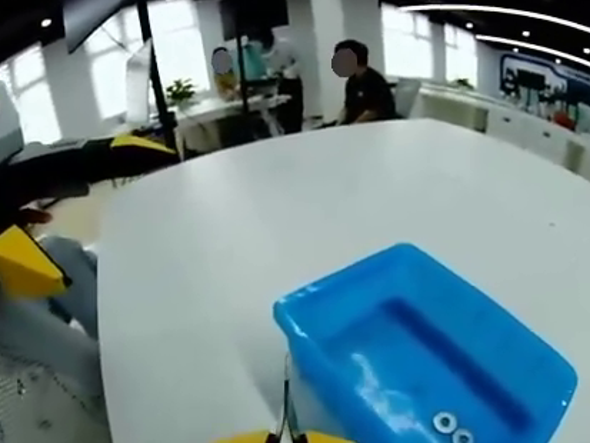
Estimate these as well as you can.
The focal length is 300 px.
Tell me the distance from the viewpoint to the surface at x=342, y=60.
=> 178.0 cm
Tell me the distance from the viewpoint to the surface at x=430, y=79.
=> 475.6 cm
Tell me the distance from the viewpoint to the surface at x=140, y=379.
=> 18.6 cm
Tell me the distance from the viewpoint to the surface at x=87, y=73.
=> 286.2 cm
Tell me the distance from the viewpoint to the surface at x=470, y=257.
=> 28.9 cm
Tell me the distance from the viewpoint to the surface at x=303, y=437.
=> 8.4 cm
